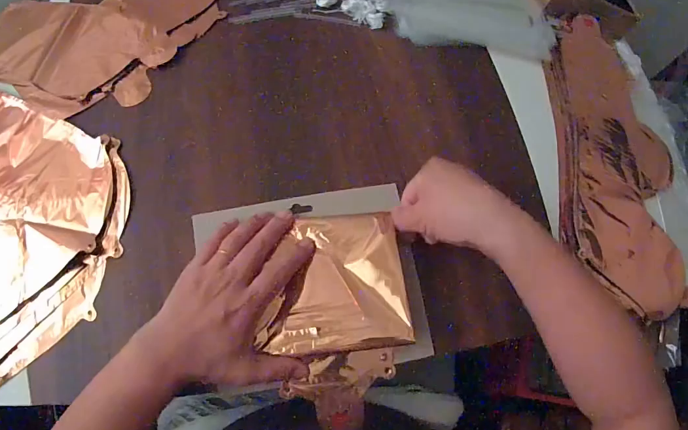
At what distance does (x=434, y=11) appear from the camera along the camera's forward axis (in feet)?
1.480

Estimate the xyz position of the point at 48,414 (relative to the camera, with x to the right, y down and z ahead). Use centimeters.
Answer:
(-28.5, 17.9, 27.1)

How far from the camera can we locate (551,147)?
428 millimetres

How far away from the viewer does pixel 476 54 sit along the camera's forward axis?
459mm

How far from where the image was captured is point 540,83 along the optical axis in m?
0.454

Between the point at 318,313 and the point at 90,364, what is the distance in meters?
0.220

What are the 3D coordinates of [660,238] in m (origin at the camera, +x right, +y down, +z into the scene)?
(0.430, 0.013, 0.420)

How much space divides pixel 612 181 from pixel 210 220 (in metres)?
0.470

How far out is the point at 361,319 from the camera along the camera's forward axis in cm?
31.9

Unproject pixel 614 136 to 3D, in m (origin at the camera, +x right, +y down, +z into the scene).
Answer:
(0.368, -0.121, 0.454)

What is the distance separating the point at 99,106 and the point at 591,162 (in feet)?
1.914

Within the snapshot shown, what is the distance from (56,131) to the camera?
0.361m

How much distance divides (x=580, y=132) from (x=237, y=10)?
45.1cm

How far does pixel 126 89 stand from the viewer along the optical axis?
15.34 inches

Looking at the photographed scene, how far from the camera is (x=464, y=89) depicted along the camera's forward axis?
43.9cm

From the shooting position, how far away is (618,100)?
0.476 m
